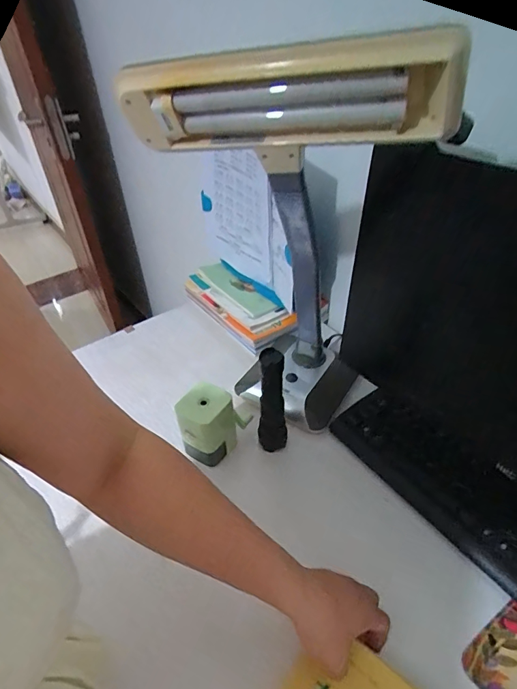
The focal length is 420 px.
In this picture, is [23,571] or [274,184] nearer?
[23,571]

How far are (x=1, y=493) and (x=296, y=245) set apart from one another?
0.41 metres

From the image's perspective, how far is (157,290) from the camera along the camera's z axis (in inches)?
65.23

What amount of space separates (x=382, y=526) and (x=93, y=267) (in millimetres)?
1288

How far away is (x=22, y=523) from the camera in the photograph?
239 mm

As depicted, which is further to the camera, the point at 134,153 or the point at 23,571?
the point at 134,153

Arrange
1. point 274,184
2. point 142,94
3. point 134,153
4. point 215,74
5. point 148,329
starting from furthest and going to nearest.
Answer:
point 134,153 > point 148,329 > point 274,184 > point 142,94 > point 215,74

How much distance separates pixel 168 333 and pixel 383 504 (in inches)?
20.03

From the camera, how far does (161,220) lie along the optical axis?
1.24 meters

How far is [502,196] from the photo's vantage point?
414 mm

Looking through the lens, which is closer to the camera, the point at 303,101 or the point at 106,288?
the point at 303,101

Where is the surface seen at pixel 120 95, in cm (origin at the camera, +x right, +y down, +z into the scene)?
(-12.9, -23.3, 39.4)

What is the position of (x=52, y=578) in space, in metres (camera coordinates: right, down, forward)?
(-0.120, 0.135, 0.245)

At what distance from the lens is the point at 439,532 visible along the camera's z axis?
519 mm

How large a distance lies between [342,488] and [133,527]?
312mm

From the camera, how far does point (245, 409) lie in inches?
26.42

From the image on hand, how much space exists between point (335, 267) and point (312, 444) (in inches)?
12.10

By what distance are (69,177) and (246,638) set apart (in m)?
1.29

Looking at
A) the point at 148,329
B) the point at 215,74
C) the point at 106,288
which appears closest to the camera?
the point at 215,74

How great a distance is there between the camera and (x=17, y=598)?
0.721 ft

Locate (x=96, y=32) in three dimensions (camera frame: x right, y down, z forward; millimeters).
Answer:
(-406, -782, 1058)

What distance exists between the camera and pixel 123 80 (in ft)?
1.27

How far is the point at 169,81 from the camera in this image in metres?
0.37
